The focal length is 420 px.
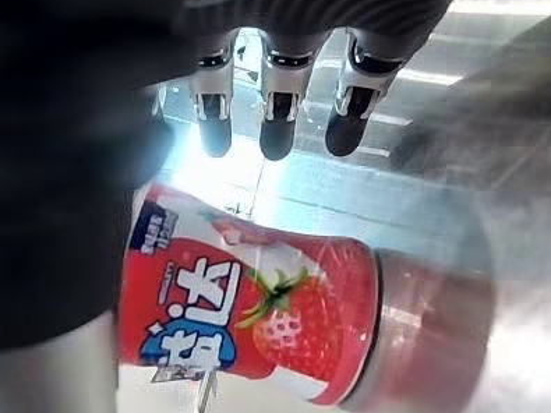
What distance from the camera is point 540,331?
13.0 centimetres

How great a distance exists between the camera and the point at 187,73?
6.2cm

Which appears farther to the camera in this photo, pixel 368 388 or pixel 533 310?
pixel 368 388

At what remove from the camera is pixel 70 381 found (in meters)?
0.06

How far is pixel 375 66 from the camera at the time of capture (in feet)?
0.41

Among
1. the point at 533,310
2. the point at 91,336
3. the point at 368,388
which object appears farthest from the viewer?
the point at 368,388

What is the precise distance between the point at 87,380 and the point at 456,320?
0.13 m

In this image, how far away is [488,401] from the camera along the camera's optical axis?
137 millimetres

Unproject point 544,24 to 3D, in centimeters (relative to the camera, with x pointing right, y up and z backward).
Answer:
(9.3, 6.3, -16.7)

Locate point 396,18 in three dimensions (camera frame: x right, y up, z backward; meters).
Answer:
(0.024, 0.037, -0.091)

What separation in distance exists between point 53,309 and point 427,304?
141 millimetres

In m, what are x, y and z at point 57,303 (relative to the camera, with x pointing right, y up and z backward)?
(-0.032, -0.014, -0.058)

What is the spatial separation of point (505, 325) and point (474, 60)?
4.23 inches

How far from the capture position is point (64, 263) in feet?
0.18

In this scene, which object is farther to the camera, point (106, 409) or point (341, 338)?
point (341, 338)

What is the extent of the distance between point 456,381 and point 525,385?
0.02m

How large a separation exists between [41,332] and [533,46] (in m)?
0.18

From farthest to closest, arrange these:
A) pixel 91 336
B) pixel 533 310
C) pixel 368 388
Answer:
1. pixel 368 388
2. pixel 533 310
3. pixel 91 336

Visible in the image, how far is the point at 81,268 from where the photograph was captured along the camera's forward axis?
0.06 meters

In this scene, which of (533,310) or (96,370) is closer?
(96,370)

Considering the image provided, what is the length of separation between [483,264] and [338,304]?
0.163 feet

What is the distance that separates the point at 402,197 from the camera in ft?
0.67

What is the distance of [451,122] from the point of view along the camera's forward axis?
18.9 cm
